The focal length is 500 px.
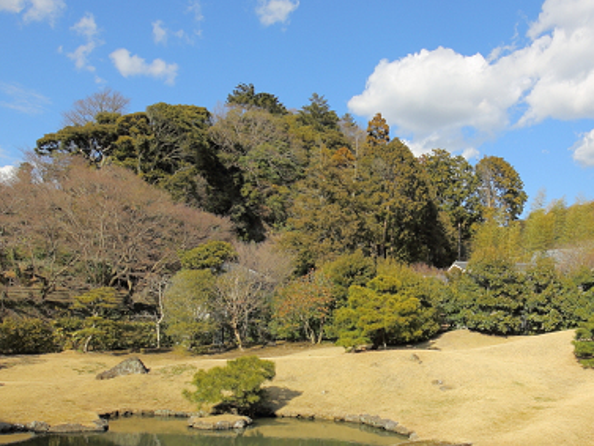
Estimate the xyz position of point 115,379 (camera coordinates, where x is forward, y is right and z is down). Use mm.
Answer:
(17752, -5869, 5297)

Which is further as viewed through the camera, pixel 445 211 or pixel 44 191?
pixel 445 211

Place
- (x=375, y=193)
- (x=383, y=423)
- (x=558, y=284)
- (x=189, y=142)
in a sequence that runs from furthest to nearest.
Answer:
1. (x=189, y=142)
2. (x=375, y=193)
3. (x=558, y=284)
4. (x=383, y=423)

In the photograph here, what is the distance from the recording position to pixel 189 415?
49.9 feet

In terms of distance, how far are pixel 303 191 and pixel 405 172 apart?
628cm

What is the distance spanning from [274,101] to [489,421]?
4284 cm

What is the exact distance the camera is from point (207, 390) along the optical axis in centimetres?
1448

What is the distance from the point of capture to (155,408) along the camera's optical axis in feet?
51.4

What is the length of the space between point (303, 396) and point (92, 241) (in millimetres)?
16372

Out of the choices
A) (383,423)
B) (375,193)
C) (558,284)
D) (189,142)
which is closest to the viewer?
(383,423)

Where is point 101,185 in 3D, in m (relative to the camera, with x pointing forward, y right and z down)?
(29.23, -9.81, -1.75)

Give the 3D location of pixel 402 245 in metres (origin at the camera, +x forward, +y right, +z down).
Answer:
(29.35, 6.37, 1.33)

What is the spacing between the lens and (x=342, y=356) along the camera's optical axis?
18.4 meters

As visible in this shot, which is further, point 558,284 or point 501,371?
point 558,284

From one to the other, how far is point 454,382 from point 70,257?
2294cm

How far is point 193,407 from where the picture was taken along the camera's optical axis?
51.1 feet

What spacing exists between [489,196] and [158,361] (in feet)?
99.2

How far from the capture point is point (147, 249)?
2828cm

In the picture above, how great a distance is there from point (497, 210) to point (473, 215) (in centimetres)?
273

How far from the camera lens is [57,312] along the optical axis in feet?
84.9

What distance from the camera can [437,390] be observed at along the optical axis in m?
14.5

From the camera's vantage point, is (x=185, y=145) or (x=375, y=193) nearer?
(x=375, y=193)

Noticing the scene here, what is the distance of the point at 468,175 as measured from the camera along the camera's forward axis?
3859 cm
